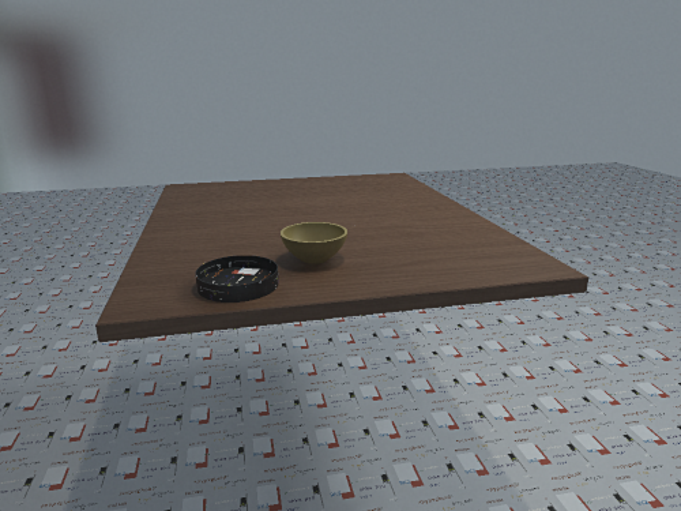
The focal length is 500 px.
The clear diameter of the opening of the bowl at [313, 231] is 112 mm.
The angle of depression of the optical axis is 20 degrees.
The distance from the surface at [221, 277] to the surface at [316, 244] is 168 mm.
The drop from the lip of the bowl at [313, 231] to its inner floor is 46 mm.
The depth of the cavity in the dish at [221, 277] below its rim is 21 mm.
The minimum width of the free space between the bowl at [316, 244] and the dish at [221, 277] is 45 mm.
